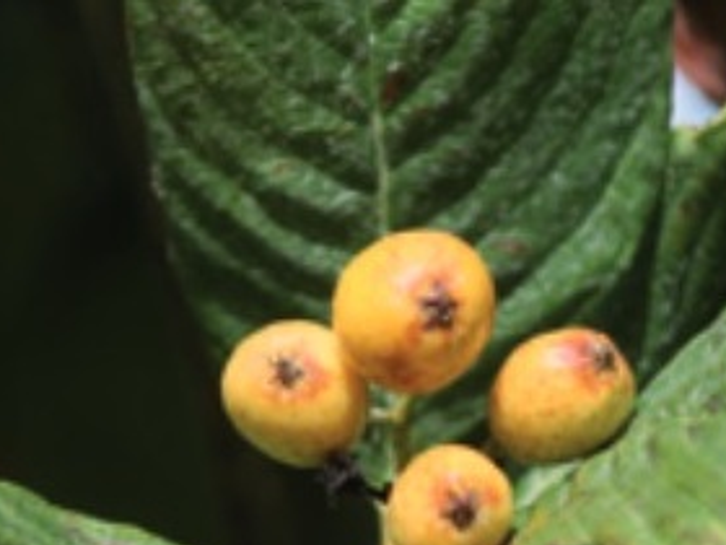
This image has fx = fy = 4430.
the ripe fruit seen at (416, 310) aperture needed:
1.5 cm.
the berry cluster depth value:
42.7 cm.
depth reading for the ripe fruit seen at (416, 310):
42.7 cm.
